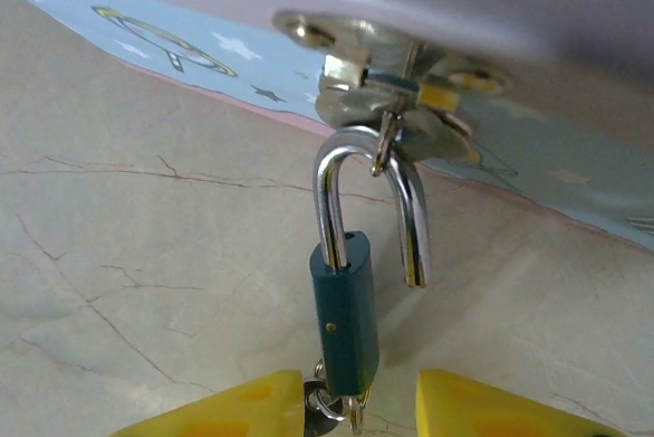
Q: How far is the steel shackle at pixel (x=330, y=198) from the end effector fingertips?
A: 4.5 centimeters
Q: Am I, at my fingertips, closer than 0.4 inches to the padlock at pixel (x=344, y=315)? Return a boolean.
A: false
